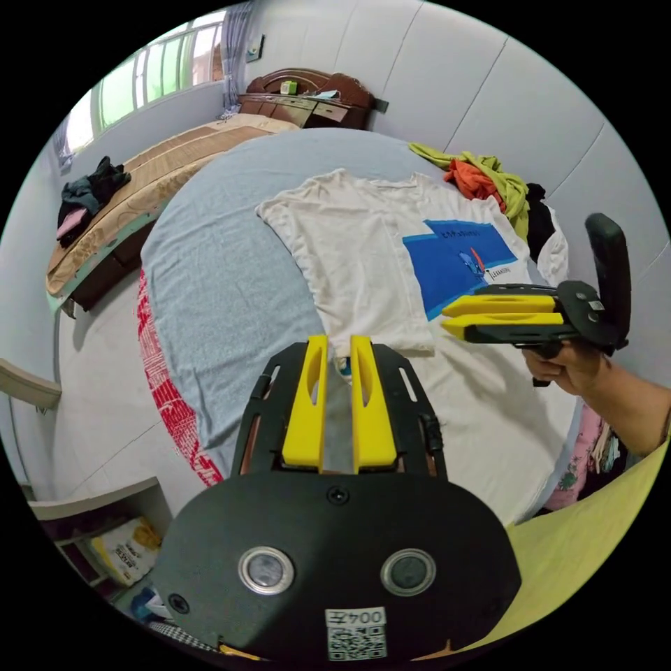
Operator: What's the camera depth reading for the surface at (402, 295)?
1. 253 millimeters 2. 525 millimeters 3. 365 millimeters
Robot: 1
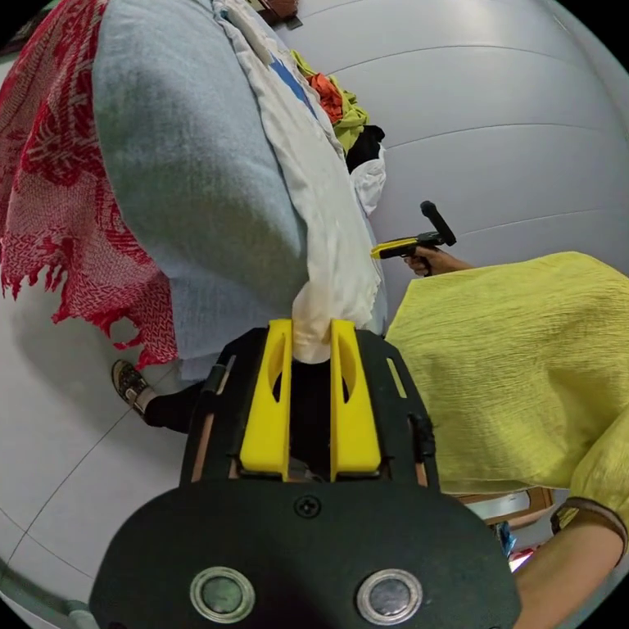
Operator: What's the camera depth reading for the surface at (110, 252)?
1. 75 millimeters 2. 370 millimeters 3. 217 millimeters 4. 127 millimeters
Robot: 4
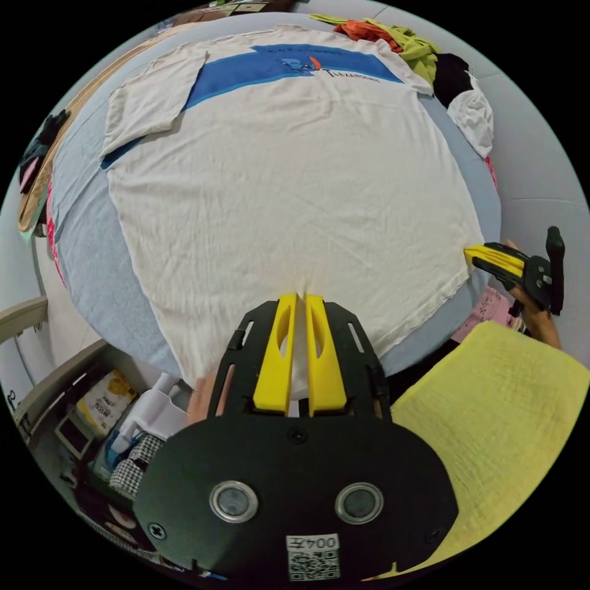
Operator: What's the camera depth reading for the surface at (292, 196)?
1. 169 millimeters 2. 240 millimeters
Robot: 1
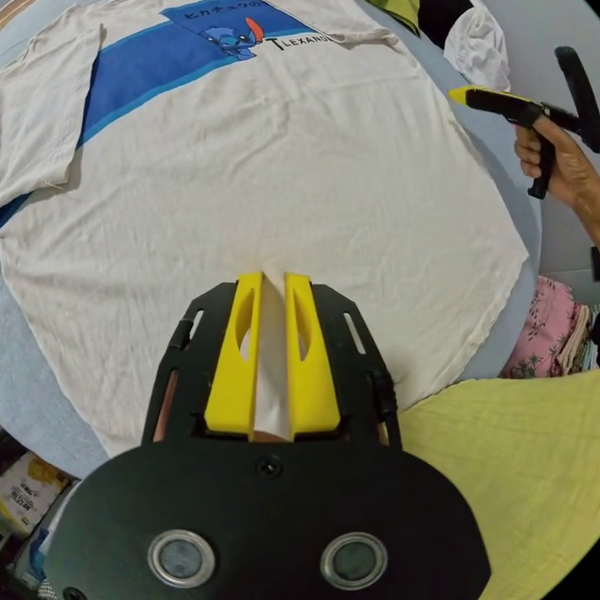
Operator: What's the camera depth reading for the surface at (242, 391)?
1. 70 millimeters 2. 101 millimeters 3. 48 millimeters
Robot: 1
